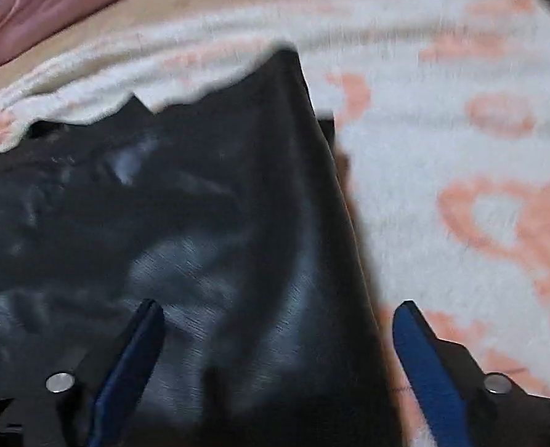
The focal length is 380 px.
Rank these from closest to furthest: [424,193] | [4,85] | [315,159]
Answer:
[315,159], [424,193], [4,85]

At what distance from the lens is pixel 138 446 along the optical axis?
5.18 inches

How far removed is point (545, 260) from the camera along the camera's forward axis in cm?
17.2

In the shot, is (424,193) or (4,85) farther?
(4,85)

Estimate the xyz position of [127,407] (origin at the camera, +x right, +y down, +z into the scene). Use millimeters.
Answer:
(-36, 45, 80)

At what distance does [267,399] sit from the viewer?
13.1 centimetres

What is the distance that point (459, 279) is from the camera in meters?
0.18

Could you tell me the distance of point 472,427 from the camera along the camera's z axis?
0.06 meters

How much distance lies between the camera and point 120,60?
1.502 feet

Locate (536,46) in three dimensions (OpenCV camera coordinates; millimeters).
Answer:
(306, -204, 328)

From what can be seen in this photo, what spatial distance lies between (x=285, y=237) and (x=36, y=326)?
0.14 metres

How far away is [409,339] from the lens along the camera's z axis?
102 mm

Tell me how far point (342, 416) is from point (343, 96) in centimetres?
26.2

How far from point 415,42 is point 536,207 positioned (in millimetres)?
248

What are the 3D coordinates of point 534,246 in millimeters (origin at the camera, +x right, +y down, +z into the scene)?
(149, 15, 180)

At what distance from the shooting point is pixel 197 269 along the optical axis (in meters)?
0.17

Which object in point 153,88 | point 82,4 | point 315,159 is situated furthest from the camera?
point 82,4

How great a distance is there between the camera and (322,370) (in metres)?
0.13

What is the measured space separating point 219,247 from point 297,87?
0.12 meters

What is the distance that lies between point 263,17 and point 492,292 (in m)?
0.46

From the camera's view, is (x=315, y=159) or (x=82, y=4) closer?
(x=315, y=159)

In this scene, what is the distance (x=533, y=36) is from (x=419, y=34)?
16.0 centimetres
